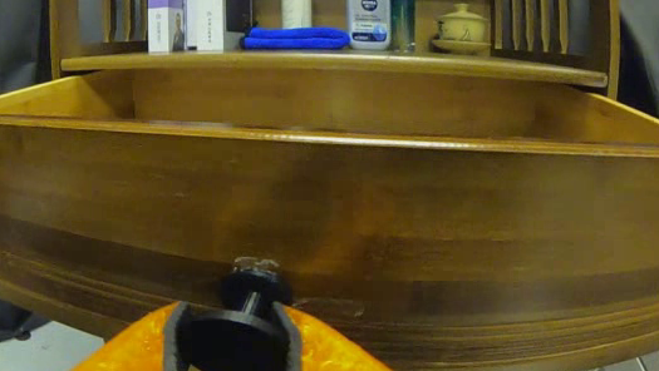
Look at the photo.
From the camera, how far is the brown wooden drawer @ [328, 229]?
15.4 centimetres

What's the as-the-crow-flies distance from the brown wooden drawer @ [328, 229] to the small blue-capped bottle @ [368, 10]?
46.8 centimetres

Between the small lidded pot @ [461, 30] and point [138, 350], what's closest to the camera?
Point [138, 350]

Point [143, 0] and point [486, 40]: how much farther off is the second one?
14.0 centimetres

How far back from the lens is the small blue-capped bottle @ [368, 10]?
51.6 centimetres

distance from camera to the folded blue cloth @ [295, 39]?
48.7 centimetres

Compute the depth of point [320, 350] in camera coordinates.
11.3 centimetres

